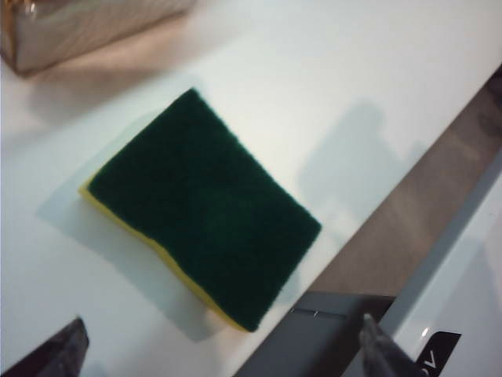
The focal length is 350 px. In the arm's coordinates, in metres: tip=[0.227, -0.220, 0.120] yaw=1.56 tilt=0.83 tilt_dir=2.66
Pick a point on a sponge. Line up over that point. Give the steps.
Sponge: pixel (183, 186)
Going straight down, the gripper lands at: (152, 300)
Error right in the image ≈ 0.003 m
Error up in the image ≈ 0.052 m
Image right, in the arm's axes = (cos(yaw), sin(yaw)) = (cos(1.56), sin(1.56)) = (0.011, 1.000)
Image up, in the arm's axes = (-sin(yaw), cos(yaw)) = (-1.000, 0.011)
Move = error right * image right + error up * image up = 0.003 * (0.011, 1.000) + 0.052 * (-1.000, 0.011) = (-0.052, 0.004) m
Goal = tip + move = (0.227, -0.220) + (-0.052, 0.004) = (0.175, -0.216) m
Length of the move = sqrt((-0.052)^2 + 0.004^2) = 0.052 m
Lined up before moving (within 0.02 m)? 0.052 >= 0.02, so no
